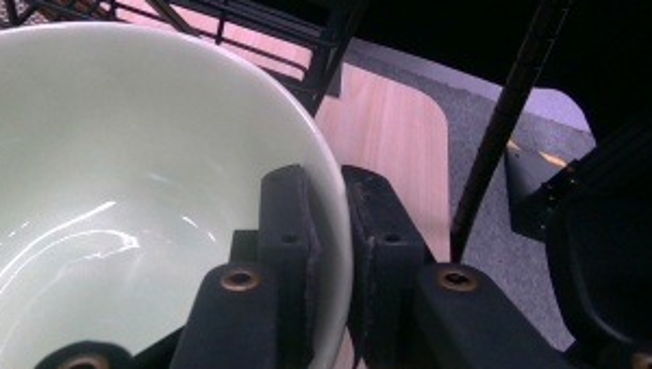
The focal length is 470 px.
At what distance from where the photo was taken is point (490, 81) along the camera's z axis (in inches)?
50.72

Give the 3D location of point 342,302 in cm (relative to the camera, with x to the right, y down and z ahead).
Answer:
(0.2, 2.0, 8.0)

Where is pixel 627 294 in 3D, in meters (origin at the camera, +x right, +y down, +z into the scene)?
(0.136, 0.050, 0.230)

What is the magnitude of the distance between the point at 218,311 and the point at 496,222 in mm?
1213

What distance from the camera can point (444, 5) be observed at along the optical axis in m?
1.116

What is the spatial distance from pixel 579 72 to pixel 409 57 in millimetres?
417

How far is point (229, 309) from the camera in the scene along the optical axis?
62mm

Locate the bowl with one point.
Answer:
(33,218)

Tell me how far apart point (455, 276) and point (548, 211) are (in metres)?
1.243

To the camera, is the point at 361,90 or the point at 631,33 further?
the point at 631,33

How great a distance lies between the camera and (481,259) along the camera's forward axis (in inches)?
43.69

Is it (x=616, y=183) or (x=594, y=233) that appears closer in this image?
(x=594, y=233)

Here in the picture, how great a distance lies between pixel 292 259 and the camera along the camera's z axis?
2.95 inches

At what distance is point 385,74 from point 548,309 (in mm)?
711

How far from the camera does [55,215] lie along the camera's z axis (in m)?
0.157

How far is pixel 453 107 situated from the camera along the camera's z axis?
138.1 centimetres

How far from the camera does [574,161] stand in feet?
3.847

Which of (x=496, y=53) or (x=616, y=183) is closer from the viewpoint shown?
(x=616, y=183)
